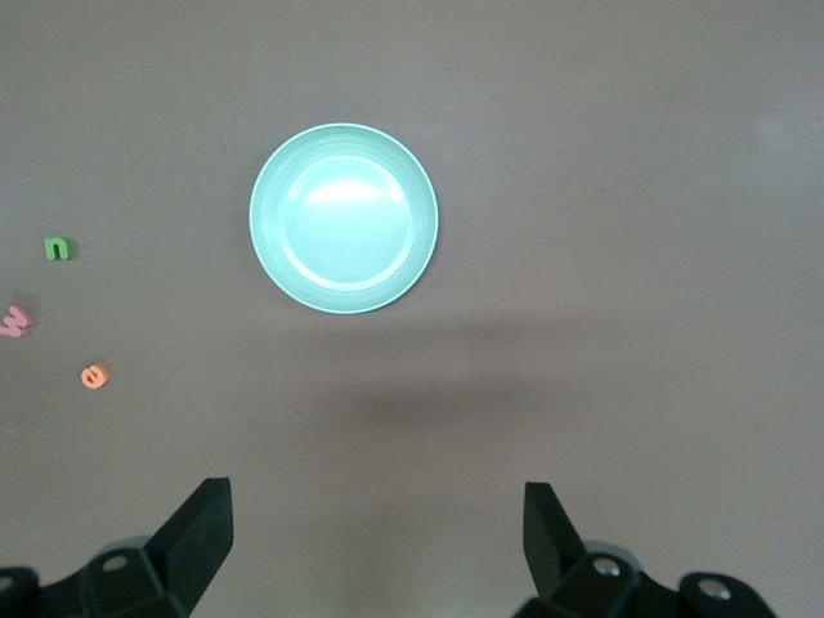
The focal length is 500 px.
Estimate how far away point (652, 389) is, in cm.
58.7
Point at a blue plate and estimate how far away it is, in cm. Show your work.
Pixel: (344, 206)
Edge pixels: (343, 124), (343, 313)
Size in the image = 313 - 124 = 189 px
True size ≈ 19.9 cm
Depth = focal length · true size / size in the image = 500 · 19.9 / 189 = 52.6 cm
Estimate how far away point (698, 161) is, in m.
0.55
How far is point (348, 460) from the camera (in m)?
0.59
